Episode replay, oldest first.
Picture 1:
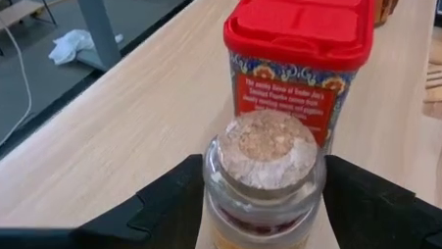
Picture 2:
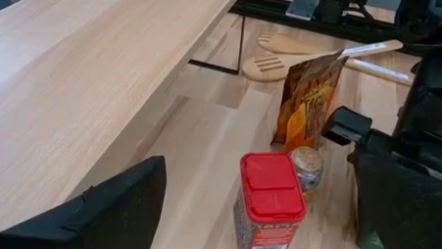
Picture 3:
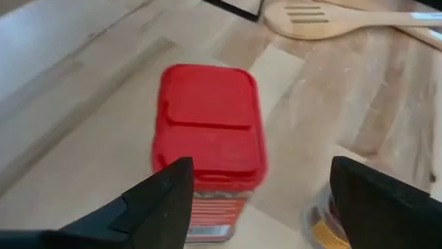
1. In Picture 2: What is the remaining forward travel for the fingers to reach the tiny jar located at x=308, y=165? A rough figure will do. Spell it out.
seven inches
